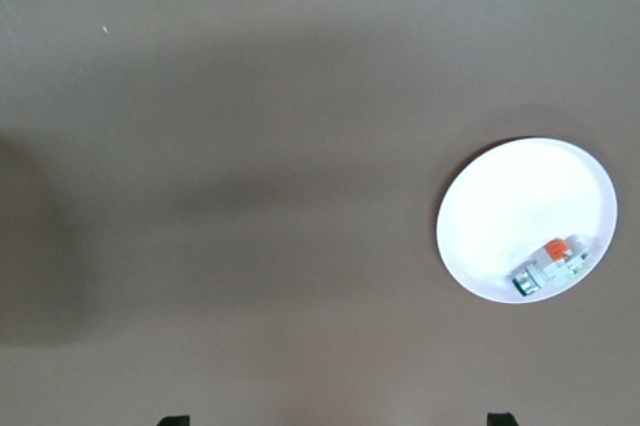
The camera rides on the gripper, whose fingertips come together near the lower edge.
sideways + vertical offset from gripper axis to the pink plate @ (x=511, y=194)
right: 0.157 meters / up: 0.066 meters
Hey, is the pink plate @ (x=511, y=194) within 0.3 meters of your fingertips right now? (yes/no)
no
